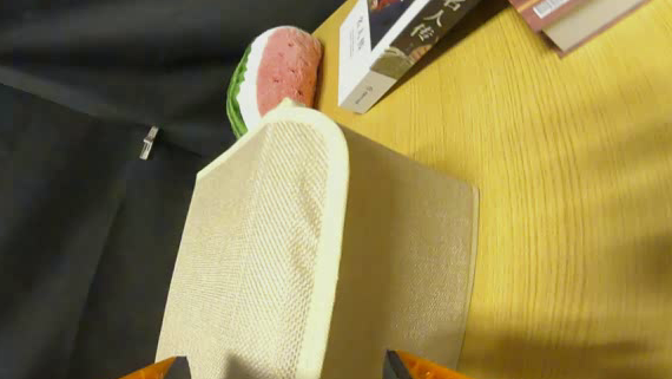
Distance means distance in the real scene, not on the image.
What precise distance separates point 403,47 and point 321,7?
0.499 metres

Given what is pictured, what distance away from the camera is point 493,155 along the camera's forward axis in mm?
284

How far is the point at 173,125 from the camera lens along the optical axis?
1092 millimetres

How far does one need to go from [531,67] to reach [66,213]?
1144 mm

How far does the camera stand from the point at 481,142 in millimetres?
298

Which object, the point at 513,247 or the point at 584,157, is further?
the point at 513,247

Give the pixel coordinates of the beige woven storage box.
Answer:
(289, 295)

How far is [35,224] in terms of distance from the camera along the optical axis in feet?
2.804

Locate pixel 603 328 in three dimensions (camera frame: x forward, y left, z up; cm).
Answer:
(16.7, -15.5, -8.6)

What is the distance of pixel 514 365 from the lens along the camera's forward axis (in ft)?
0.684

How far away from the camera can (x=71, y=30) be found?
77.2 cm

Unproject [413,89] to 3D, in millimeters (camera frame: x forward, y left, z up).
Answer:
(396, -84, 122)

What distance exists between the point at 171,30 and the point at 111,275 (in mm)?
773

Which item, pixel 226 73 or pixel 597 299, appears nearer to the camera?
pixel 597 299

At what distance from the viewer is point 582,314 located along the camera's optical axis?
18.2 cm

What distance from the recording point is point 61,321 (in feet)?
2.635

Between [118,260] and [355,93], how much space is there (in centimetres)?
89.0
